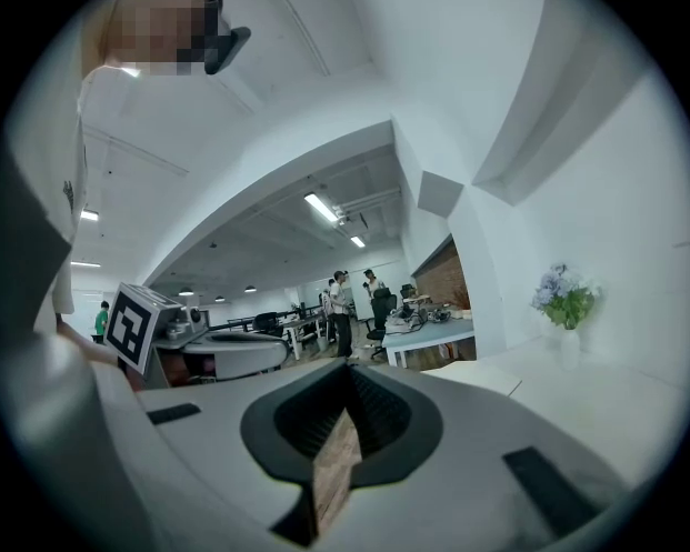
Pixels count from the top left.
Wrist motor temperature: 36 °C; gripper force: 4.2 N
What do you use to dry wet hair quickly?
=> A hair dryer
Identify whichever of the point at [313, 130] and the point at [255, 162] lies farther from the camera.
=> the point at [255, 162]
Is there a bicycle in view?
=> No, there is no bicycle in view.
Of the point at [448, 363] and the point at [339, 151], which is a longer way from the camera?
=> the point at [448, 363]
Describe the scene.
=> A fisheye view looks past a dark gripper into a bright, white-walled room with desks, chairs and several people standing in the background. A vase of pale blue flowers with green leaves stands on the right, and a black-and-white square marker is on the left. Strip lights and hanging lamps light the room.
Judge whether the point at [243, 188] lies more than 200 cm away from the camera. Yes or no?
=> no
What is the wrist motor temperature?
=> The wrist motor temperature is 36 °C.
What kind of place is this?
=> It looks like an open office or workshop with white walls.
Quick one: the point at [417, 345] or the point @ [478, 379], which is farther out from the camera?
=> the point at [417, 345]
